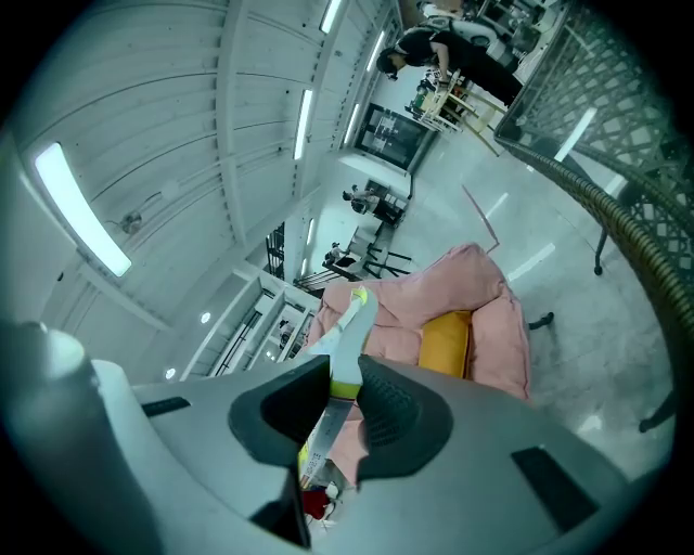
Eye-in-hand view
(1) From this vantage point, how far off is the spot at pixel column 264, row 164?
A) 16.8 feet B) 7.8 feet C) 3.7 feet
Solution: B)
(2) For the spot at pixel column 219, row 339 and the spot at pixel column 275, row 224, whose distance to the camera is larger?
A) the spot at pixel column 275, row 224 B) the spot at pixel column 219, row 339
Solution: A)
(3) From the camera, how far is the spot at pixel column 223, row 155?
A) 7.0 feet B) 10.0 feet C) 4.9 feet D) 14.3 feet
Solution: C)
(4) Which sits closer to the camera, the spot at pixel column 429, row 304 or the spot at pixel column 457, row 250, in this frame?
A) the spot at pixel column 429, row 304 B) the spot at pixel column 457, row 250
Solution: B)
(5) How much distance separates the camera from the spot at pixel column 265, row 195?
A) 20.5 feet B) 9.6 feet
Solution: B)
